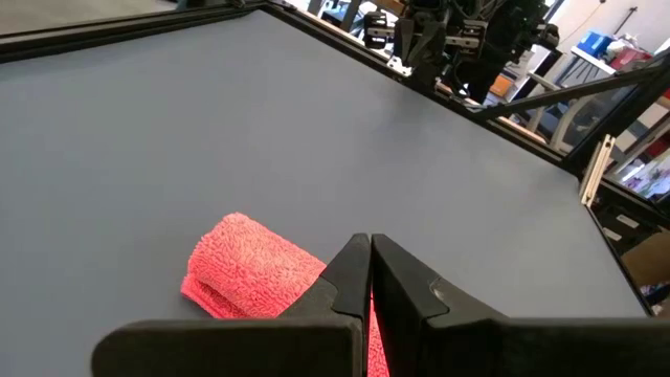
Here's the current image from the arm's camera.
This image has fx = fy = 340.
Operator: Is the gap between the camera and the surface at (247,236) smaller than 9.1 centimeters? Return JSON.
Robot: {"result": false}
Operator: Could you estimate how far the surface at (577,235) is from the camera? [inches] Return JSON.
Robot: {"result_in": 19.9}
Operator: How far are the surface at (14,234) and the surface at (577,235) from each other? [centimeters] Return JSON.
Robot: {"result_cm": 63.7}
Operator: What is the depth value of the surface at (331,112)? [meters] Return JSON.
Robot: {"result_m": 0.476}
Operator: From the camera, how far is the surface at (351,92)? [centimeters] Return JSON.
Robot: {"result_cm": 55.1}
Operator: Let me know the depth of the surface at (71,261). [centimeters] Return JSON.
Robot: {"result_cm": 21.1}
